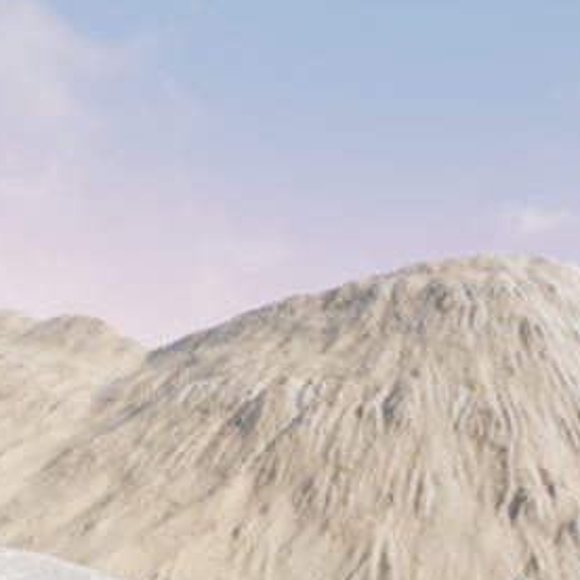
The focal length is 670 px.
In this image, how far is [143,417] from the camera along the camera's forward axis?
68317mm

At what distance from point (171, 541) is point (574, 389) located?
40.0m

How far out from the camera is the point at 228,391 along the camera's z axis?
69359 mm

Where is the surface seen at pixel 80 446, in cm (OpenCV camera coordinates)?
(-2009, 1560, 6306)

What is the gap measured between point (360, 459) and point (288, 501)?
289 inches

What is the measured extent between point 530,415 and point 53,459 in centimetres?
4448

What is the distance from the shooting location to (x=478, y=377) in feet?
211

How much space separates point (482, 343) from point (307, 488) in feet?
96.1

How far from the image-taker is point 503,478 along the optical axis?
50150 mm

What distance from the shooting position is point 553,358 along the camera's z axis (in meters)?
67.1

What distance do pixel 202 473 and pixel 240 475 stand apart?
369 centimetres

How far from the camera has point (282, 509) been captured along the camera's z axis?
4894 centimetres

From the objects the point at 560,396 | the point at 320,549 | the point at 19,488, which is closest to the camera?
the point at 320,549

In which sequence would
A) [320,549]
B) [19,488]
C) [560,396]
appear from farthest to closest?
[560,396], [19,488], [320,549]

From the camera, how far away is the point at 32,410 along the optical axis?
75.1m

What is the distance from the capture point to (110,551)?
144ft

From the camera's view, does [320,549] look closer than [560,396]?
Yes

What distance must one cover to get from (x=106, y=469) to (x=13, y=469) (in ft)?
30.6

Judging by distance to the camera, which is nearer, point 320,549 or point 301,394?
point 320,549

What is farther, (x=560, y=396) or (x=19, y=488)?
(x=560, y=396)

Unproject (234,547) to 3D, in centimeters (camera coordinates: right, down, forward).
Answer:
(-388, 1828, 4468)

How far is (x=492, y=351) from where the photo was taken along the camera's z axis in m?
69.2

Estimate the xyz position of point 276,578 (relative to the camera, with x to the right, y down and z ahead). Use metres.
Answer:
(-0.89, 19.07, 41.36)
